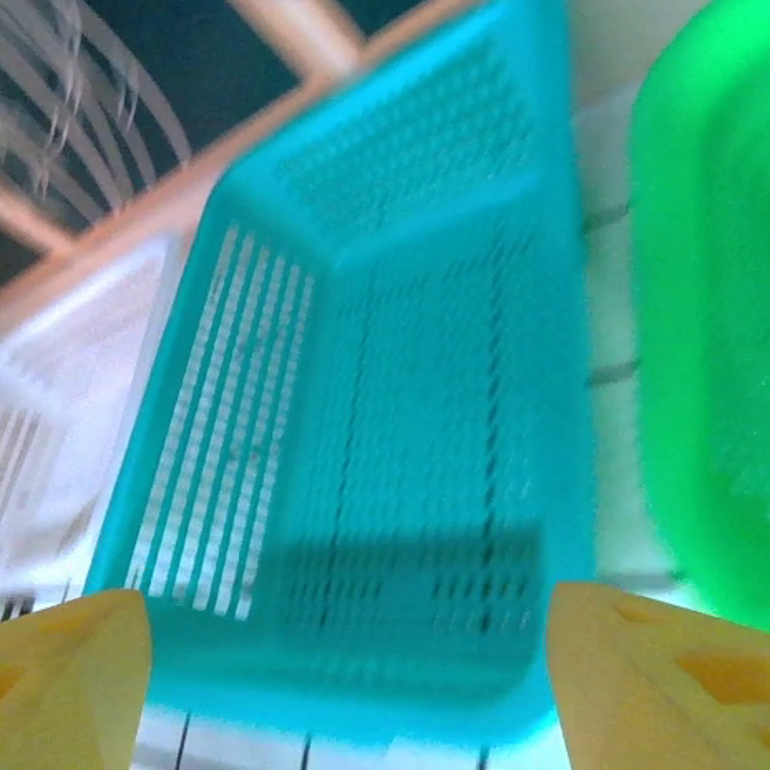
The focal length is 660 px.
- with the gripper stationary, does the green basket at pixel (749,110) need to move left to line up with it? Yes or no?
= Yes
- camera-relative depth of the teal basket at pixel (350,511) versus the green basket at pixel (749,110): farther or closer?
= farther
- Is the teal basket at pixel (350,511) found to the left or right of the green basket at pixel (749,110) in this wrist-cam image?
= left
- As the frame is displayed, does the green basket at pixel (749,110) sit down or up from the teal basket at pixel (350,511)?
= up
